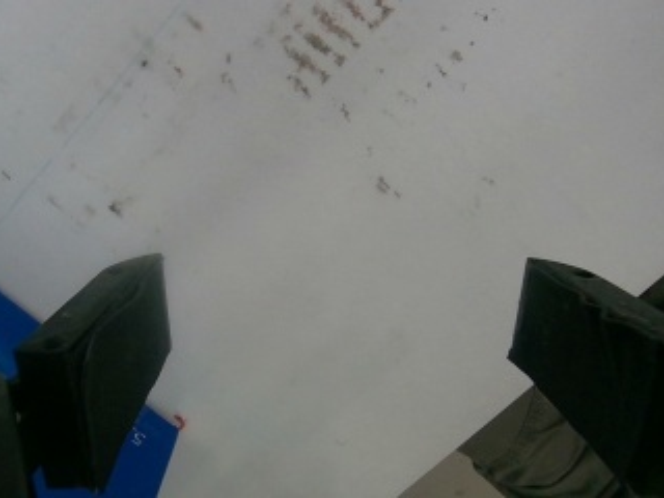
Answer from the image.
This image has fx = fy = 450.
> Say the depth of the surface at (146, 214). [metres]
0.236m
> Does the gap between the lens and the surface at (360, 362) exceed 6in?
yes
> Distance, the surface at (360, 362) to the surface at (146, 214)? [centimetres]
15.1cm
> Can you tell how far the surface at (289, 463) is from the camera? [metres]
0.288m
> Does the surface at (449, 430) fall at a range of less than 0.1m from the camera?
no
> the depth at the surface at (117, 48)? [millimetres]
214mm
